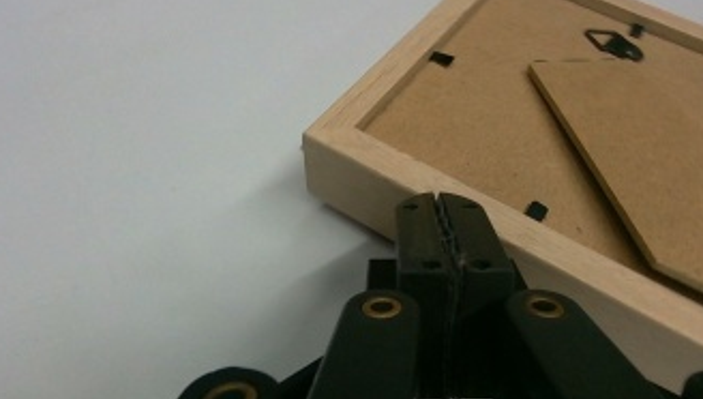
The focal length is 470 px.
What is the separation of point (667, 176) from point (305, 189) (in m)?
0.096

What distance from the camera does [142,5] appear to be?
19.5cm

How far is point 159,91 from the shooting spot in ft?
0.544

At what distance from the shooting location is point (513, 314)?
2.57 inches

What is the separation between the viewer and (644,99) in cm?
12.5

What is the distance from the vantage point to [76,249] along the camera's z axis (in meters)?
0.129

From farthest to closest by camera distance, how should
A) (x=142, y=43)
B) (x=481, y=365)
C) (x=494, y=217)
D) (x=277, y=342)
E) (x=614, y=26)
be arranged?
(x=142, y=43)
(x=614, y=26)
(x=277, y=342)
(x=494, y=217)
(x=481, y=365)

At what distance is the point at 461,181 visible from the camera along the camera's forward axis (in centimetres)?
10.6

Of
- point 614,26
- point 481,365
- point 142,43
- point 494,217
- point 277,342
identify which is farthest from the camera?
point 142,43

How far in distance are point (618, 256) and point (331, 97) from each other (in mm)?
108

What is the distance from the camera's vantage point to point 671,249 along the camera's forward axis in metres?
0.087

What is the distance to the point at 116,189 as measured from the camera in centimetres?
14.1

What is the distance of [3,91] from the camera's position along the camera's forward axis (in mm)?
164

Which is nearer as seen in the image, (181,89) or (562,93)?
(562,93)

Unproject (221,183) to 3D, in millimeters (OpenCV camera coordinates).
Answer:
(-38, -5, 143)

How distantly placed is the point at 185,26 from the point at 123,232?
94 millimetres

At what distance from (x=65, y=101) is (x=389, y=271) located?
5.24 inches

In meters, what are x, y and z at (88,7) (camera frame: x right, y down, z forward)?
(-0.102, -0.075, 0.193)

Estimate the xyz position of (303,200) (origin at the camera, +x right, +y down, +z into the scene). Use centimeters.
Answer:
(-1.4, 0.0, 14.0)

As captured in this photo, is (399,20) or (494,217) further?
(399,20)

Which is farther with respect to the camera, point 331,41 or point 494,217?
point 331,41

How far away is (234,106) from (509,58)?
9.2 cm

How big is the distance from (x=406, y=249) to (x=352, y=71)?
0.370 ft
